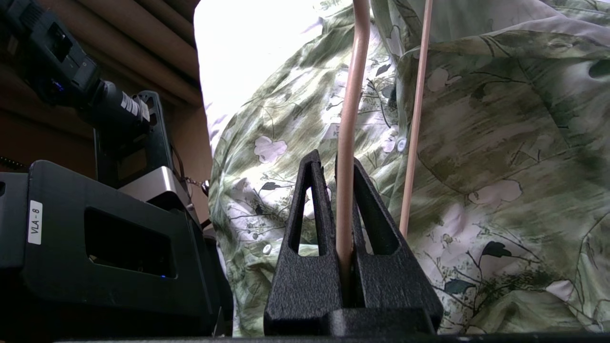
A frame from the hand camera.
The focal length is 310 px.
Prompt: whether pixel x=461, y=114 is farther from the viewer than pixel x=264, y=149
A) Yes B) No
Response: B)

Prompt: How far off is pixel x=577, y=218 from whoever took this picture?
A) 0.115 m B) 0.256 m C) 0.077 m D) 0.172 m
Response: B)

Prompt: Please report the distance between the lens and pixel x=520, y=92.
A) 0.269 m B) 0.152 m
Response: A)

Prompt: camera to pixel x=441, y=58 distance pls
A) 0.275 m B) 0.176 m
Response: A)

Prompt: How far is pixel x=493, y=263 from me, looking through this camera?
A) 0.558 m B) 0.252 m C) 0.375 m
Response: B)

